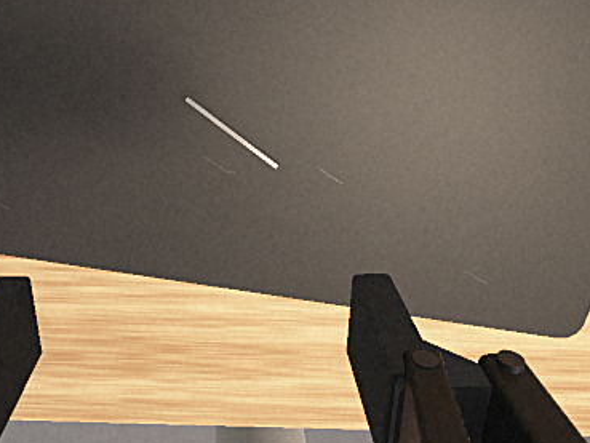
Report the depth value at the spot at (440, 39). Tell me briefly. Maybe 25.1 centimeters.
Hey, which is nearer the camera, the spot at (427, 338) or the spot at (451, 15)? Tell me briefly. Should be the spot at (451, 15).
How far from the camera would you say the spot at (499, 61) is? Tell me briefly. Approximately 25.9 centimeters.
What depth would a depth sensor at the camera report for the spot at (66, 293)? Tell me briefly. Roughly 28.5 centimeters from the viewpoint.
Please report the distance between the lens and the spot at (243, 72). Tell me briefly. The spot at (243, 72) sits about 24.7 centimeters away.
